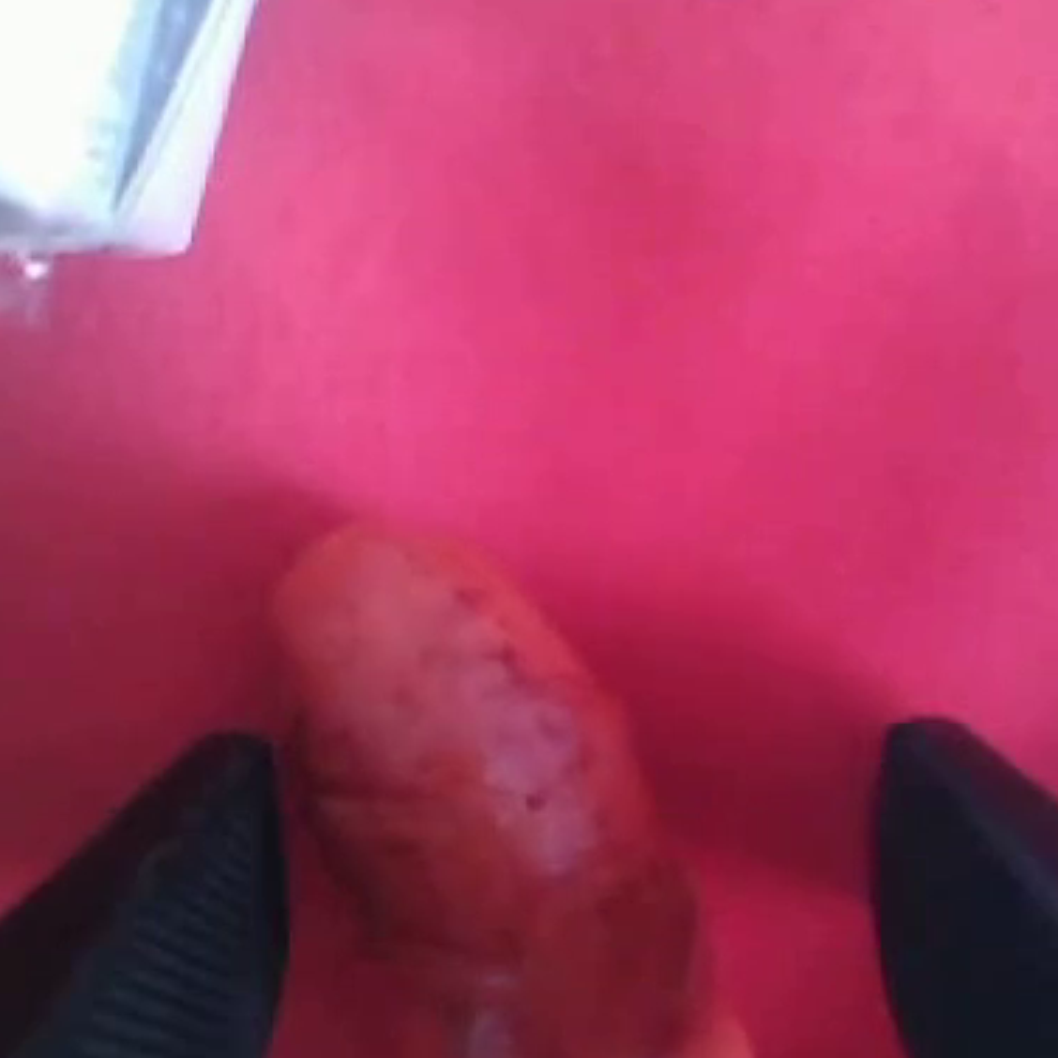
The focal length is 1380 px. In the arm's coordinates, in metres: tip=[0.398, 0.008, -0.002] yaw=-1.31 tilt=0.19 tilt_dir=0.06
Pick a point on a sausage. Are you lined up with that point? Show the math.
Sausage: at (482, 811)
Where the gripper would land: (578, 831)
Offset right in the image ≈ -0.008 m
Offset up in the image ≈ 0.007 m
Image right, in the arm's axes = (cos(yaw), sin(yaw)) = (cos(-1.31), sin(-1.31)) = (0.258, -0.966)
Image up, in the arm's axes = (-sin(yaw), cos(yaw)) = (0.966, 0.258)
Move = offset right × image right + offset up × image up = -0.008 × (0.258, -0.966) + 0.007 × (0.966, 0.258) = (0.005, 0.010) m
New position = tip + move = (0.398, 0.008) + (0.005, 0.010) = (0.403, 0.018) m
Length of the move = √(0.005² + 0.010²) = 0.011 m
Lined up (within 0.02 m)? 0.011 < 0.02, so yes
